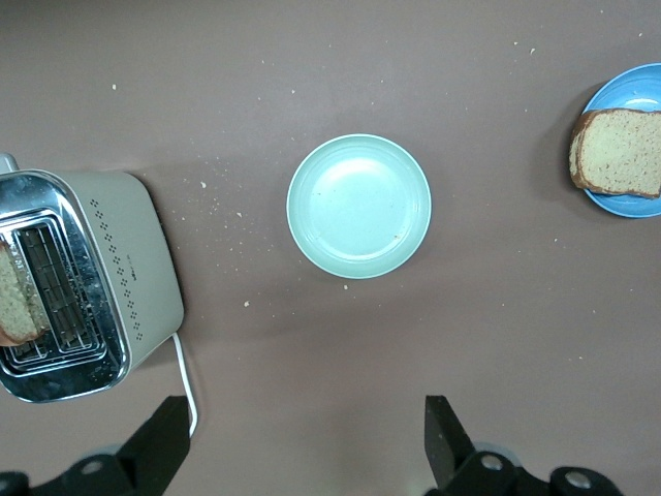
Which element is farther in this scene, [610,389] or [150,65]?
[610,389]

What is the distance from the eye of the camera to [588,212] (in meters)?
0.565

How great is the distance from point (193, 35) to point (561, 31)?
0.487m

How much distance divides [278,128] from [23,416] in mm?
618

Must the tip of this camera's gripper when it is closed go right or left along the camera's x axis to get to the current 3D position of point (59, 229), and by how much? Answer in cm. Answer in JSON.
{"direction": "left", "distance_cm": 26.7}

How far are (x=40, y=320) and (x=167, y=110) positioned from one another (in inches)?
12.19

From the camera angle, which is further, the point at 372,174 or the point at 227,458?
the point at 227,458

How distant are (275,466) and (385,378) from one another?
23.7cm

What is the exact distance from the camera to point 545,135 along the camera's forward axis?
547 millimetres

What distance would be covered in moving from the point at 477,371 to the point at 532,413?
0.116 m

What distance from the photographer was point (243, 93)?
54.4cm

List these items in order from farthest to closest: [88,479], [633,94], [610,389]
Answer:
[610,389]
[633,94]
[88,479]

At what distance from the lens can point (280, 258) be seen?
1.924 ft

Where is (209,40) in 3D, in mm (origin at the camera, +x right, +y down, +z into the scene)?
(-167, -283, 532)

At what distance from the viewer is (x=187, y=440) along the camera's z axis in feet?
0.493

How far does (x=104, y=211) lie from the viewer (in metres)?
0.442

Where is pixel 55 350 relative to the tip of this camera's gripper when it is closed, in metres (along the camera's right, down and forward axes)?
(-0.288, 0.043, 0.261)

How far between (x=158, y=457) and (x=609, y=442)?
747mm

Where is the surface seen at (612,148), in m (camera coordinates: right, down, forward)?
(0.358, -0.133, 0.508)

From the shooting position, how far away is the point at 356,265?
0.574 m

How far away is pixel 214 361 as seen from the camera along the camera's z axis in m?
0.619

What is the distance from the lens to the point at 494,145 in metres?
0.550

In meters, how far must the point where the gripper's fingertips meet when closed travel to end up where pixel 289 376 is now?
0.478

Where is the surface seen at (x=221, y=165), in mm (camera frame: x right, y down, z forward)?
(-158, -122, 563)

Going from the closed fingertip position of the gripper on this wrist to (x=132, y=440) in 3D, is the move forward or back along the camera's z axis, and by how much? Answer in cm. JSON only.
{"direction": "back", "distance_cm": 4.7}

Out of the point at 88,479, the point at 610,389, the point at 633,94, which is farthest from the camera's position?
the point at 610,389
